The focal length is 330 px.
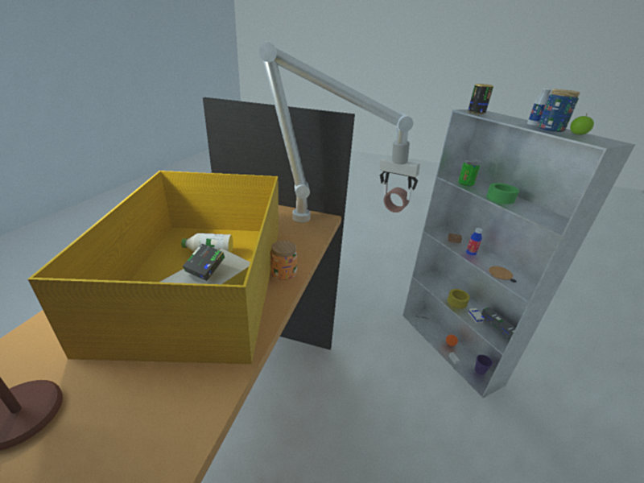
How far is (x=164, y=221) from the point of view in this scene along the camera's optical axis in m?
1.174

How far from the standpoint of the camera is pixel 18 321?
6.132 feet

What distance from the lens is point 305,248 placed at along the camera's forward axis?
1170mm

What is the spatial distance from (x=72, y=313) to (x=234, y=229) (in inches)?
25.05

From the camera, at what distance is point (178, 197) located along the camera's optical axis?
1.175 meters

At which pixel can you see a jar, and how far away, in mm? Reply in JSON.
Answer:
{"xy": [283, 260], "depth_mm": 967}

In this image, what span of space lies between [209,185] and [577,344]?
220.1cm

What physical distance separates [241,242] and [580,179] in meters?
1.250

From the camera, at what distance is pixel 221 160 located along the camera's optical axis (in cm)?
143.3

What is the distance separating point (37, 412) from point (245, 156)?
1.048 m

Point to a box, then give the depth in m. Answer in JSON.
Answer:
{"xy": [204, 262], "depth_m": 0.901}

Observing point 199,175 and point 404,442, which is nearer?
point 199,175

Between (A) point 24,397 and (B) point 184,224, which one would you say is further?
(B) point 184,224

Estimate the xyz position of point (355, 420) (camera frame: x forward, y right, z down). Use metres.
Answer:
(1.487, 0.149, 0.800)

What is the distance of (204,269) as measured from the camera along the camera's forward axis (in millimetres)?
887

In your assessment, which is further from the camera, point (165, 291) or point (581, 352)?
point (581, 352)

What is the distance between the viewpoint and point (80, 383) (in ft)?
2.235

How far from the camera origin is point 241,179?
1.143m

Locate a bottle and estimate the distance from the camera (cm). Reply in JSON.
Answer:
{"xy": [209, 241], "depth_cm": 105.8}

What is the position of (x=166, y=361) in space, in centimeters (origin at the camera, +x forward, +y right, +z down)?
(73.5, -34.4, 26.4)
